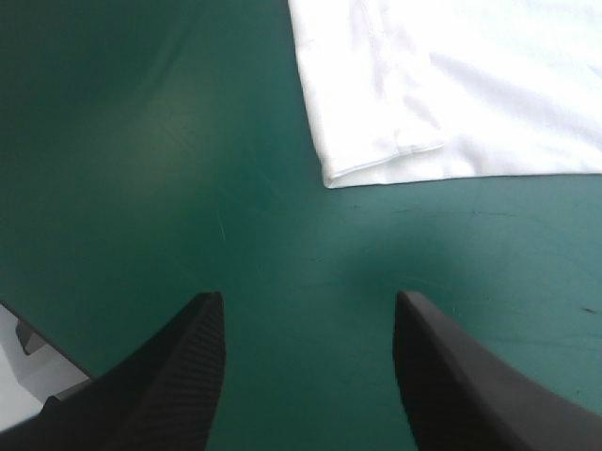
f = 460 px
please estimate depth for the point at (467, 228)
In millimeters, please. Depth: 231 millimeters.
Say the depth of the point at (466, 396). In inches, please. I'd estimate 2.9 inches.
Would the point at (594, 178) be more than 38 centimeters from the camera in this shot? No
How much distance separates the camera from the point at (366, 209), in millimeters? It's roughly 244 millimeters from the lens.
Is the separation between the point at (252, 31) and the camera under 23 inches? Yes
